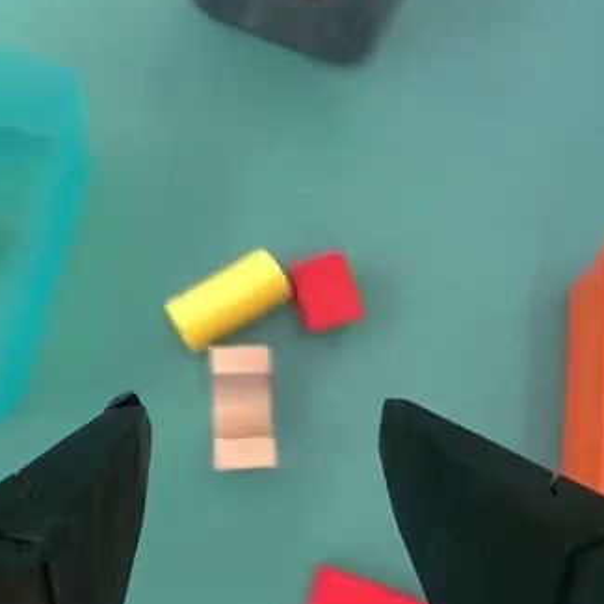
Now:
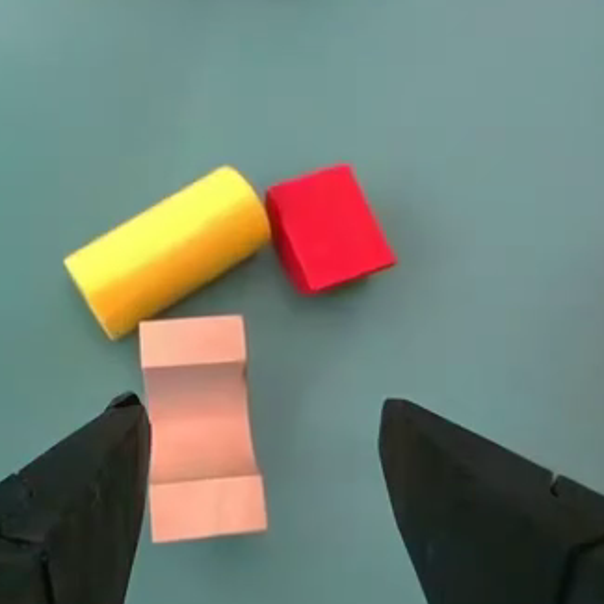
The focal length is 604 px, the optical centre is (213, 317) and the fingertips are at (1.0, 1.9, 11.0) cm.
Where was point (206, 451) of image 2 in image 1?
[244, 422]
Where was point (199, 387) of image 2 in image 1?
[242, 386]
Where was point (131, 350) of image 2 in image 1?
[201, 361]
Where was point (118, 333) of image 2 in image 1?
[194, 351]
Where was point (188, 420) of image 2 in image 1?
[234, 405]
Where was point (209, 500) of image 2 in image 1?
[244, 449]
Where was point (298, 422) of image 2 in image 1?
[302, 408]
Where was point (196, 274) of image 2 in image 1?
[243, 318]
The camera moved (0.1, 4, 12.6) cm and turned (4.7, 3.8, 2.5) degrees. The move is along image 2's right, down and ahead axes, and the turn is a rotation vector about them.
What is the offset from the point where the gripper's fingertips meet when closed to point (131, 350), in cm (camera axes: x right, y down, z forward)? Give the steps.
Match in image 1: (201, 361)
Lens distortion: small
Without the rotation = (201, 361) rotated by (-4.7, -3.8, -2.5) degrees = (164, 413)
Shift in y = 413 - 350 = 63 px
Pixels from centre = 413 - 317 = 96 px
Depth = (focal length · move down - pixels from centre · move ahead) / shift = (604 · 4 - 96 · 12.6) / 63 = (2416 - 1209.6) / 63 = 1206.4 / 63 = 19.1 cm
Right of the camera = (x - centre x) · depth / focal length = (131 - 213) · 19.1 / 604 = -2.6 cm
Down from the camera = (y - centre y) · depth / focal length = (350 - 317) · 19.1 / 604 = 1.0 cm
Offset = (right, down, depth) - fingertips = (-2.6, 1.0, 19.1) - (1.0, 1.9, 11.0) = (-3.6, -0.9, 8.1) cm
Between the fingers? no
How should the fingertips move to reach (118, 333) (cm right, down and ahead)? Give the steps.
Match in image 1: (194, 351)
Lens distortion: small
Without the rotation = (194, 351) rotated by (-4.7, -3.8, -2.5) degrees = (156, 403)
Shift in y = 403 - 333 = 70 px
Pixels from centre = 403 - 317 = 86 px
Depth = (focal length · move down - pixels from centre · move ahead) / shift = (604 · 4 - 86 · 12.6) / 70 = (2416 - 1083.6) / 70 = 1332.4 / 70 = 19.0 cm
Right of the camera = (x - centre x) · depth / focal length = (118 - 213) · 19.0 / 604 = -3.0 cm
Down from the camera = (y - centre y) · depth / focal length = (333 - 317) · 19.0 / 604 = 0.5 cm
Offset = (right, down, depth) - fingertips = (-3.0, 0.5, 19.0) - (1.0, 1.9, 11.0) = (-4.0, -1.4, 8.0) cm
Between the fingers? no
